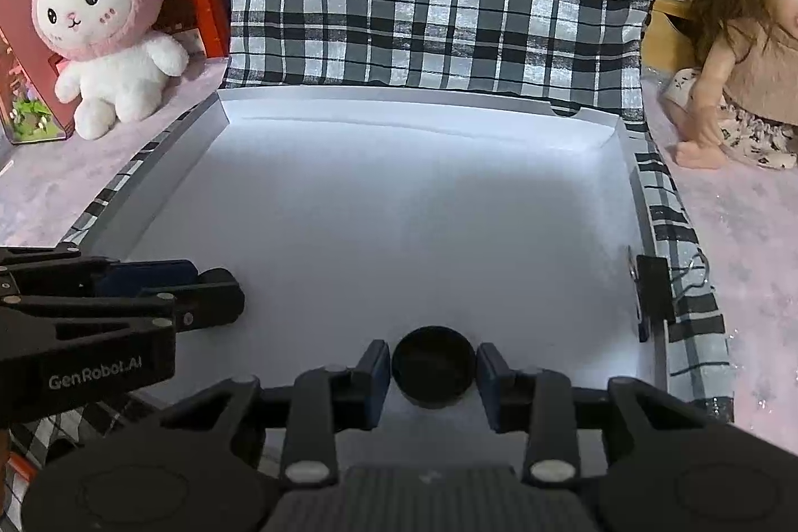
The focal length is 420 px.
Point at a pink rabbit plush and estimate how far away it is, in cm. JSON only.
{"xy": [99, 42], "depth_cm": 28.5}
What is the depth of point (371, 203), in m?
0.240
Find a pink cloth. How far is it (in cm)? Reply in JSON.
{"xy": [761, 235], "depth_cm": 22.2}
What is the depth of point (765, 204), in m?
0.240
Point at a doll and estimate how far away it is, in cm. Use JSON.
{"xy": [758, 65], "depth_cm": 23.5}
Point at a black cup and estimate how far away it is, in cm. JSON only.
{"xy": [432, 360], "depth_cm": 15.4}
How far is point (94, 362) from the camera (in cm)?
8.8
